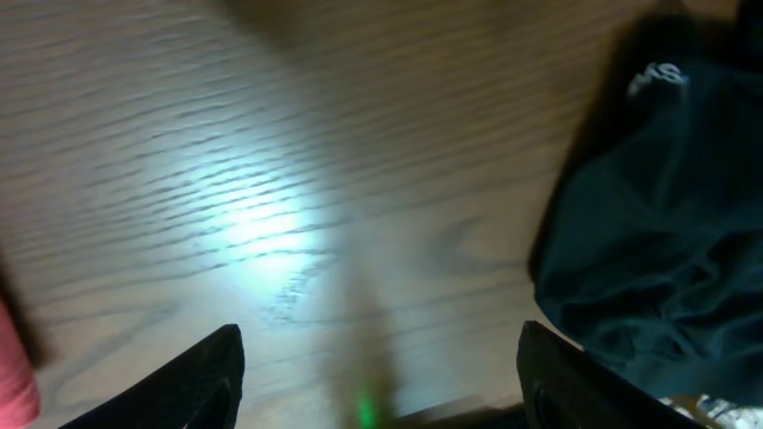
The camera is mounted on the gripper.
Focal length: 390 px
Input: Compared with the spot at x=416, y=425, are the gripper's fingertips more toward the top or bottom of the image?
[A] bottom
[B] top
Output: B
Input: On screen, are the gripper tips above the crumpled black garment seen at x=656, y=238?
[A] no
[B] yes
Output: A
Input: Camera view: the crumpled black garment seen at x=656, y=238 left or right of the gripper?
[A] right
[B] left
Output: A
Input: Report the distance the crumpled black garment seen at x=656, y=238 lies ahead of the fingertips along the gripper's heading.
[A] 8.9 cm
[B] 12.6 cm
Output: B
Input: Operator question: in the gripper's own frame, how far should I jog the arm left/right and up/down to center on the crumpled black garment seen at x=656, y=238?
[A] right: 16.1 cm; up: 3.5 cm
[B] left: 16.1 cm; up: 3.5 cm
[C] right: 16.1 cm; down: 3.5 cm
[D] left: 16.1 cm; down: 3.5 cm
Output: C
